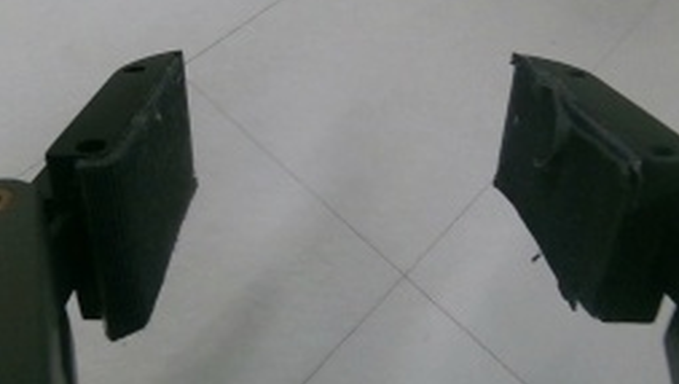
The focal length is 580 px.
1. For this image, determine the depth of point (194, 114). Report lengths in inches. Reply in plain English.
The depth of point (194, 114) is 6.7 inches.
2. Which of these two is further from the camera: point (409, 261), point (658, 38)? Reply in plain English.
Comparing point (658, 38) and point (409, 261), the more distant object is point (658, 38).
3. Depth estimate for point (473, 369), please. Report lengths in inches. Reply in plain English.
The z-distance from the camera to point (473, 369) is 5.7 inches.
